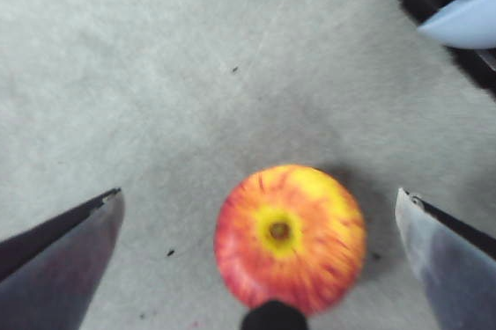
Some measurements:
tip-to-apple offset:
1.0 cm to the right; 3.7 cm down; 2.8 cm forward.
